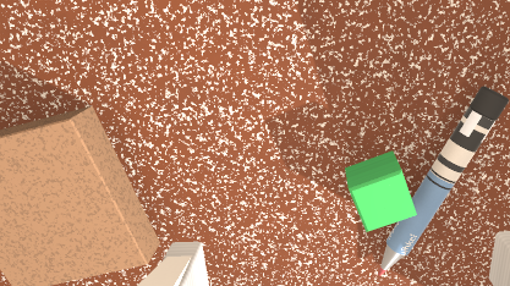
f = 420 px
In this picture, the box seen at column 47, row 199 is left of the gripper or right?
The answer is left.

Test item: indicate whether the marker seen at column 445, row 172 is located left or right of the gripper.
Right.

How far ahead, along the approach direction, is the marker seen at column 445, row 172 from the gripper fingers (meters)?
It's 0.099 meters.

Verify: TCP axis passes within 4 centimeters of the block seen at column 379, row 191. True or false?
true

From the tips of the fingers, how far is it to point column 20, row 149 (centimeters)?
About 18.7 centimeters from point column 20, row 149.

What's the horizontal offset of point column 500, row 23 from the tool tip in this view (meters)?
0.086 meters right to line up with point column 500, row 23.

